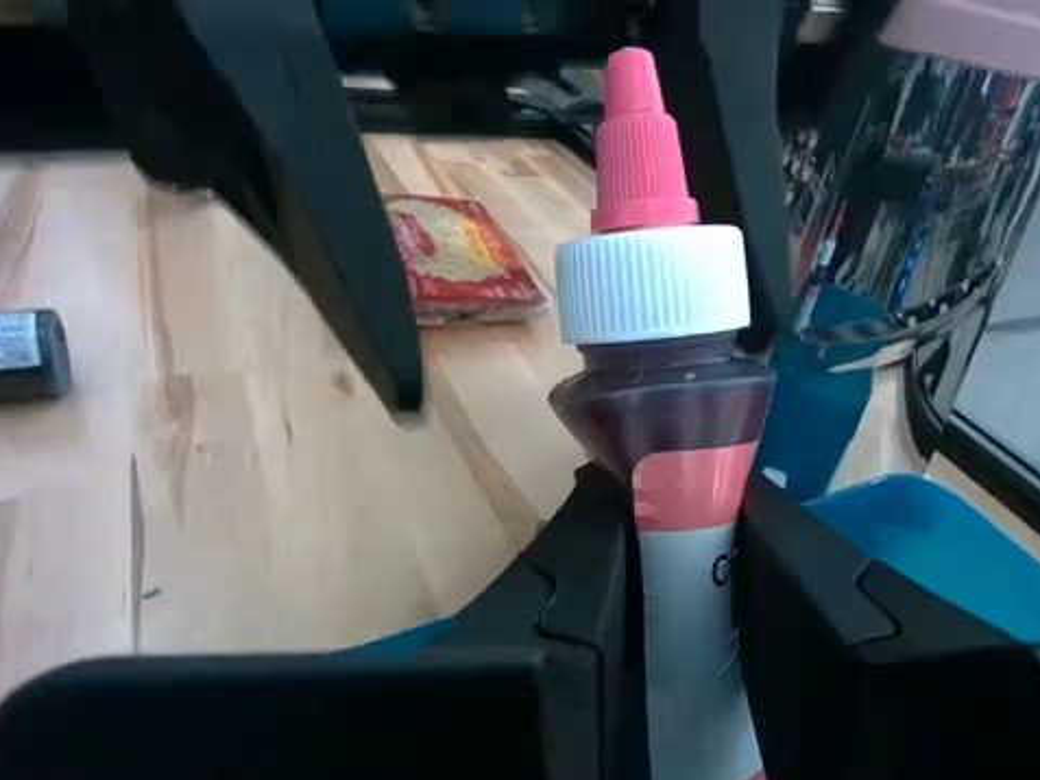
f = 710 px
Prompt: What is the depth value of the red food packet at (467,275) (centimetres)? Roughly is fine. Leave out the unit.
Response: 40

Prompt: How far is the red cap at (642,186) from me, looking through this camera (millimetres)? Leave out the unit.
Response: 92

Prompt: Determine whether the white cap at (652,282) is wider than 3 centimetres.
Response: No.

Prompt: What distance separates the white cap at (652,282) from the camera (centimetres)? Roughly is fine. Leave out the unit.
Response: 9

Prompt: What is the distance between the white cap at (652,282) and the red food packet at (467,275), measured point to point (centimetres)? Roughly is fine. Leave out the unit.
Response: 33

